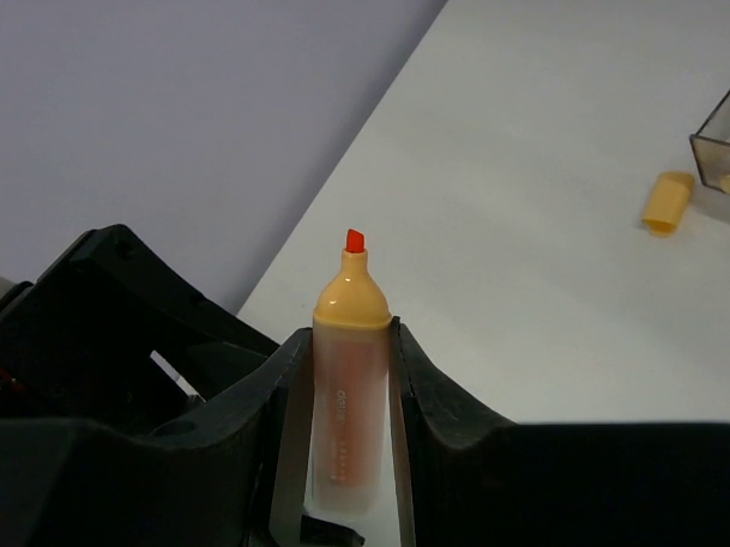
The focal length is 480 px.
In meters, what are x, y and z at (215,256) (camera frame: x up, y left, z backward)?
(0.021, 0.192, -0.608)

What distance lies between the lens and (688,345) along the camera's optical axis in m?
0.303

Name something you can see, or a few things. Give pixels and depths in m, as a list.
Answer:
- orange cap [669,201]: 0.325 m
- uncapped orange highlighter [349,382]: 0.144 m

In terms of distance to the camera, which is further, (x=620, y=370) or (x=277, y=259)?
(x=277, y=259)

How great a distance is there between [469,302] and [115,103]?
1.288 feet

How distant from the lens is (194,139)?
52.4 cm

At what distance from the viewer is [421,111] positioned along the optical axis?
544 millimetres

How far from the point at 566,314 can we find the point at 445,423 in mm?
317

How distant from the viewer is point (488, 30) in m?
0.522

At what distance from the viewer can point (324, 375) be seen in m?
0.143

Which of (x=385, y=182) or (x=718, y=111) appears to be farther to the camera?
(x=385, y=182)

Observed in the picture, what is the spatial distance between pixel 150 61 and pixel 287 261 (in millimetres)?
263

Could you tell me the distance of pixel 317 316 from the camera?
141 millimetres

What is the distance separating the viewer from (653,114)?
1.219 feet

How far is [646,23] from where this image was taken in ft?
1.327

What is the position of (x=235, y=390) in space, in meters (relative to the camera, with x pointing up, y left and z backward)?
(-0.024, 0.026, -0.095)

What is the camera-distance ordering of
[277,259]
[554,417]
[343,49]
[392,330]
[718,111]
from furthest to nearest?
[277,259]
[343,49]
[554,417]
[718,111]
[392,330]

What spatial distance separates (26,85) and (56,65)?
0.104ft
